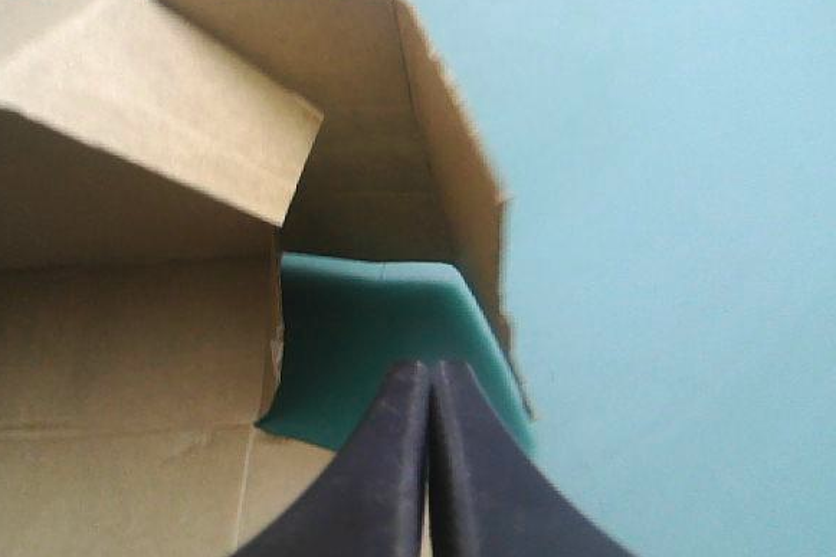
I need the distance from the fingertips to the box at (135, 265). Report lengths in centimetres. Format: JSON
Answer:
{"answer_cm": 31}
